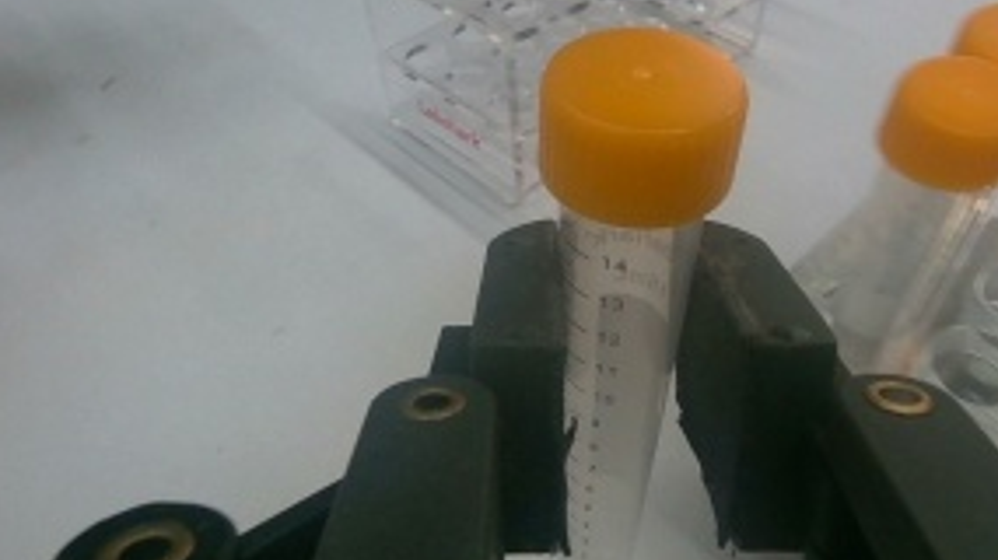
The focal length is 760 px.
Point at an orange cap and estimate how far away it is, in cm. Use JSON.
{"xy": [639, 120], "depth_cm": 6.6}
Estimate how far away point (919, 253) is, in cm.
13.3
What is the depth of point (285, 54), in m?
0.36
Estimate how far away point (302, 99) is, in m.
0.33
